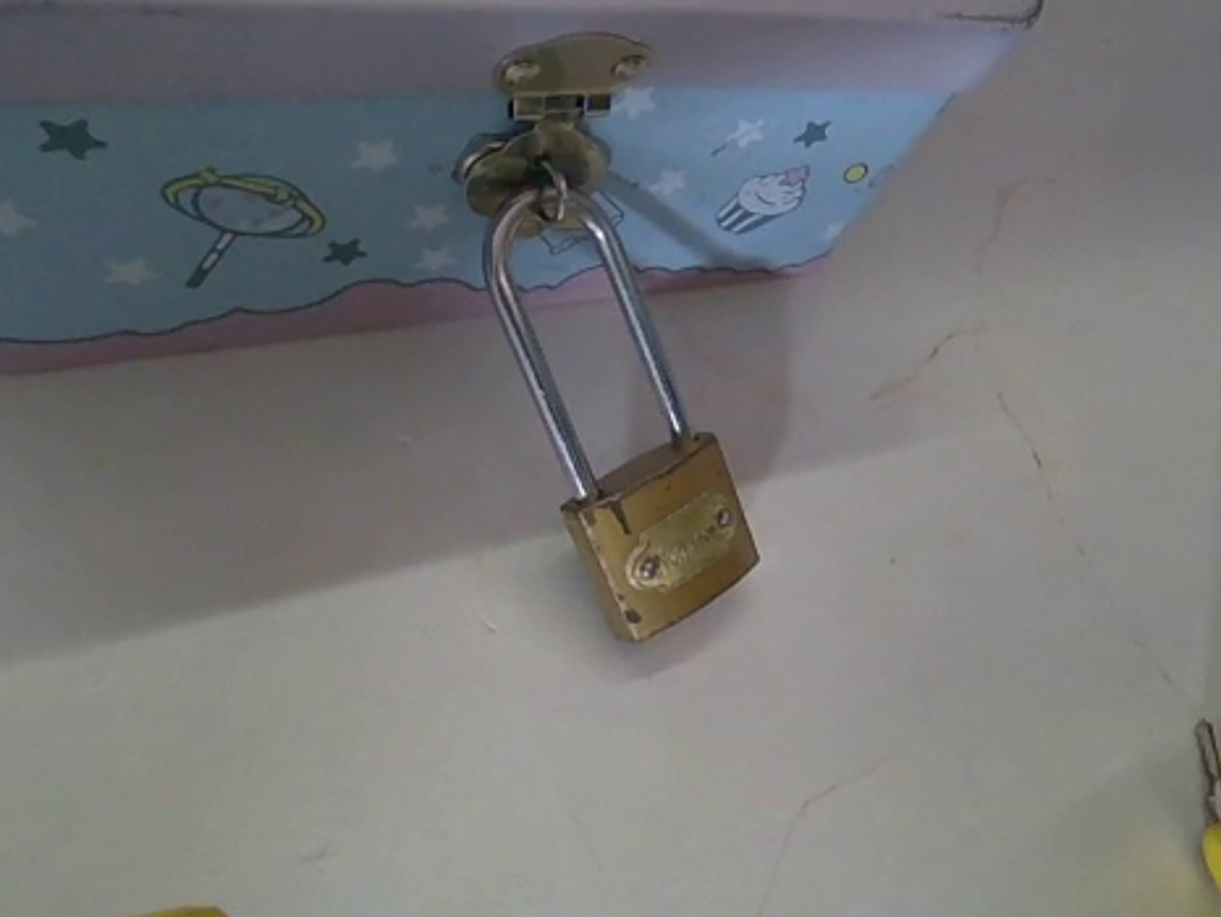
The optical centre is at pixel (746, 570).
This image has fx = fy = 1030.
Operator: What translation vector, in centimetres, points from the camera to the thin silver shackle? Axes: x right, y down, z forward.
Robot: (-3.6, -5.0, 15.2)
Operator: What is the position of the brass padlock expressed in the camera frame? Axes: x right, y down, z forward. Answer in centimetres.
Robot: (-1.5, -0.7, 17.2)
